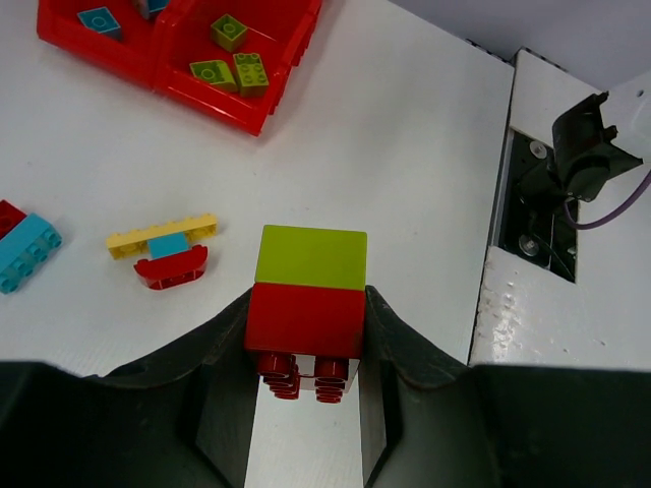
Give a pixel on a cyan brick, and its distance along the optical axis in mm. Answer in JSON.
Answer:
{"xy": [100, 18], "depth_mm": 421}

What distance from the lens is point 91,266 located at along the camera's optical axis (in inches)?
13.87

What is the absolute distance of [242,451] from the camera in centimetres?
10.5

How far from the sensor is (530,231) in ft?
1.669

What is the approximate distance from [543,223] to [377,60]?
0.316m

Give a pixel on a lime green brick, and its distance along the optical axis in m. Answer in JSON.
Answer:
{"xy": [311, 256], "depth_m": 0.113}

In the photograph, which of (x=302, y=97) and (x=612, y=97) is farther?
(x=302, y=97)

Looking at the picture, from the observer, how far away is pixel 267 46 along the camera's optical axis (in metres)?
0.500

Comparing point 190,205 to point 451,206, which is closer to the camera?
point 190,205

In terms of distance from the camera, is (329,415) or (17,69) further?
(17,69)

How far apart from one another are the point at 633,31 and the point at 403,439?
79.2 cm

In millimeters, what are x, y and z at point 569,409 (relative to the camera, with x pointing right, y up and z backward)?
(20, -13, -32)

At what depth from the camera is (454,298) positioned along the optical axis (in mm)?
448

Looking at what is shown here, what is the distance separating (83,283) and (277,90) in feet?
0.846

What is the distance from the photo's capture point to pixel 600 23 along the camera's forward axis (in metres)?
0.598

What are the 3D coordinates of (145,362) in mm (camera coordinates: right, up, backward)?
(-35, -23, -79)

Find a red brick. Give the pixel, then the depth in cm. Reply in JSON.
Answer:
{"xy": [305, 320], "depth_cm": 10.4}

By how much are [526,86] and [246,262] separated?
532 mm

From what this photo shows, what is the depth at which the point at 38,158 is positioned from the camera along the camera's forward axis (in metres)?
0.374

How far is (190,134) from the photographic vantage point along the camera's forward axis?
1.408ft
